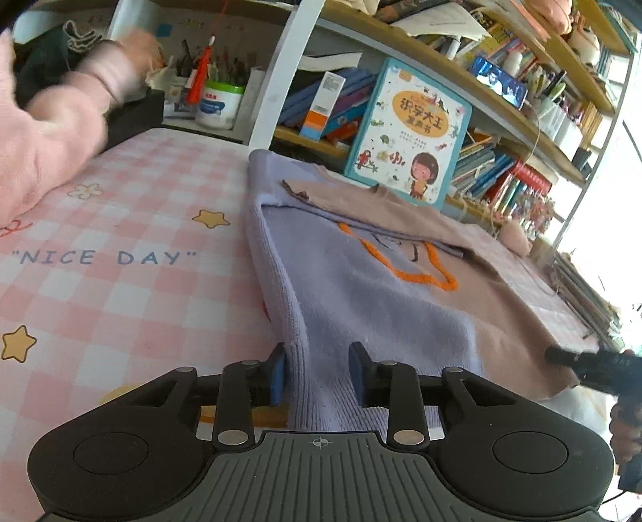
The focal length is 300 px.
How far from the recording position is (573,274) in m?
0.56

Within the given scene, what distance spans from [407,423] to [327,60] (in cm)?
60.2

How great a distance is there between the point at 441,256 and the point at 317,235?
19.3cm

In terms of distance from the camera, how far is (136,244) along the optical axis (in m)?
0.19

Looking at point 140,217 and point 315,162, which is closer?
point 140,217

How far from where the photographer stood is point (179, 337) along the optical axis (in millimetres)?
151

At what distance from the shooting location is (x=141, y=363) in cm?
12.7

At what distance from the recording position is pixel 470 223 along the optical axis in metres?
0.69

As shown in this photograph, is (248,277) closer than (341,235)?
Yes

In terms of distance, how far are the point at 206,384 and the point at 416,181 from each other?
23.97 inches

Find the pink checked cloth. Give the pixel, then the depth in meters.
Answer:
(120, 289), 0.156 meters

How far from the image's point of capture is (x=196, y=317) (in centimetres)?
16.7

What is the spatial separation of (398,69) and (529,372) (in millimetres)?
583

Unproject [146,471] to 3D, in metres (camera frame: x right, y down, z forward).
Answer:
(-0.035, 0.039, 0.043)

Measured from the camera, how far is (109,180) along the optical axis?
9.69 inches

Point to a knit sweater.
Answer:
(361, 289)

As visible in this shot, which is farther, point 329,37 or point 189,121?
point 329,37

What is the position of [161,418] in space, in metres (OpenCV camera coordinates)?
(-0.040, 0.035, 0.061)

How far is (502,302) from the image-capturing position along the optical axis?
13.38 inches
